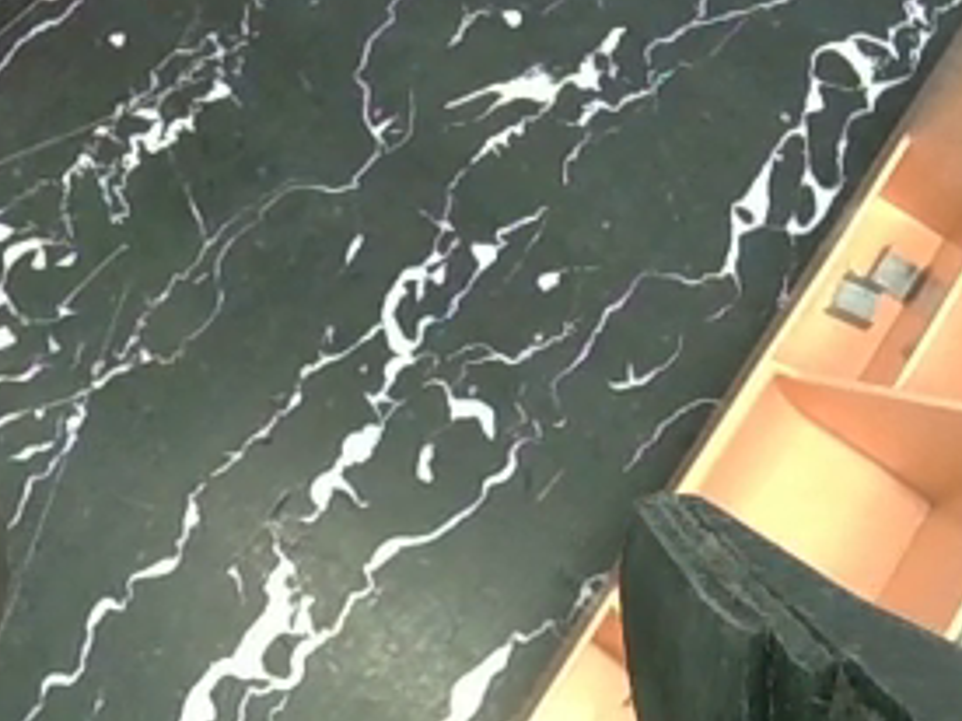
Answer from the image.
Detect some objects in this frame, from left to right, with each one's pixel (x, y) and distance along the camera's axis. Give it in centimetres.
- small gray metal piece: [855, 302], 40.3 cm
- small gray metal piece: [900, 278], 40.6 cm

